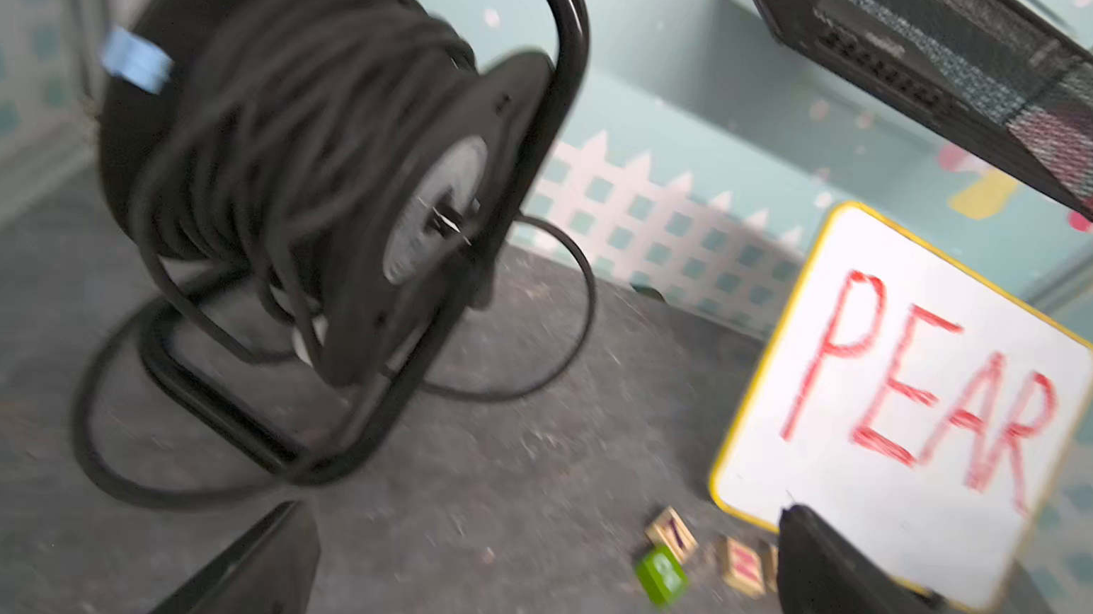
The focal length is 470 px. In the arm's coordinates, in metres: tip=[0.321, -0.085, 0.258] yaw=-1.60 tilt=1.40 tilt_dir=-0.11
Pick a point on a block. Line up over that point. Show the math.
Block: at (660, 574)
Going straight down, the gripper lands: below the picture
Gap right in the picture ≈ 0.207 m
Gap up in the picture ≈ 0.106 m
Picture right, in the arm's axes = (cos(yaw), sin(yaw)) = (cos(-1.60), sin(-1.60)) = (-0.029, -1.000)
Picture up, in the arm's axes = (-sin(yaw), cos(yaw)) = (1.000, -0.029)
Move = gap right × picture right + gap up × picture up = 0.207 × (-0.029, -1.000) + 0.106 × (1.000, -0.029) = (0.100, -0.210) m
Goal = tip + move = (0.321, -0.085) + (0.100, -0.210) = (0.421, -0.295) m
Length of the move = √(0.100² + (-0.210)²) = 0.233 m
Already lined up (within 0.02 m)? 0.233 ≥ 0.02, so no
